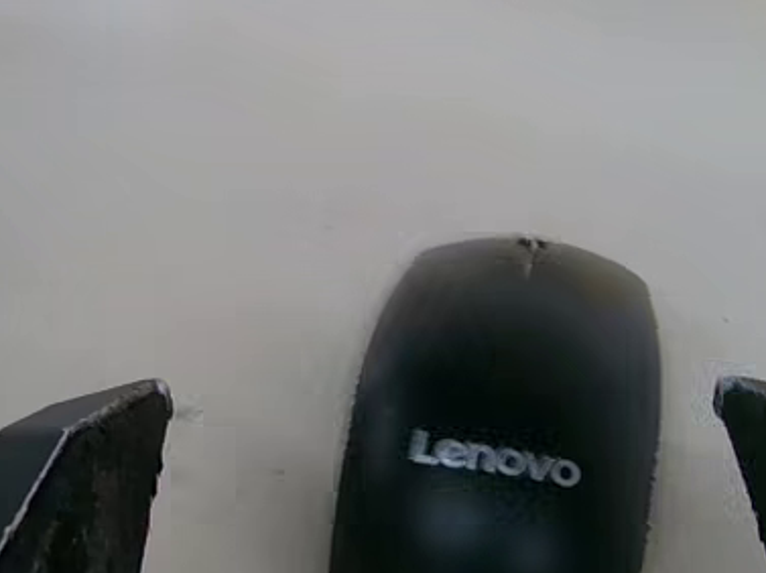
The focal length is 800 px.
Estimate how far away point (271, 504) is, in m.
0.164
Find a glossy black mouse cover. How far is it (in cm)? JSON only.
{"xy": [490, 519], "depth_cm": 13.0}
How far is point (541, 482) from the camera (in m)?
0.133
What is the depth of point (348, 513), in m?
0.144
